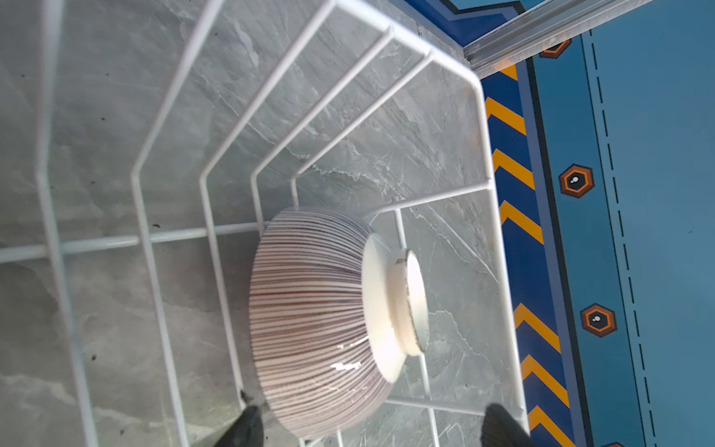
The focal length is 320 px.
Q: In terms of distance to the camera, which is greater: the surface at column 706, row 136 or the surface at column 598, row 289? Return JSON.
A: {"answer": "surface at column 598, row 289"}
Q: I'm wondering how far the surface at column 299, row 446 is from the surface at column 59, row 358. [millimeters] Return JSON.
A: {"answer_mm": 126}
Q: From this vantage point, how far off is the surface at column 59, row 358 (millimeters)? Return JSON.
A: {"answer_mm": 125}
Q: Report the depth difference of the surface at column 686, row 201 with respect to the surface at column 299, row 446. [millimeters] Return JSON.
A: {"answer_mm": 199}
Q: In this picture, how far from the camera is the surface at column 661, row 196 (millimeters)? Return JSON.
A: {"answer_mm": 403}
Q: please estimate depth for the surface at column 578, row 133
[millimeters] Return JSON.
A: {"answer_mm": 461}
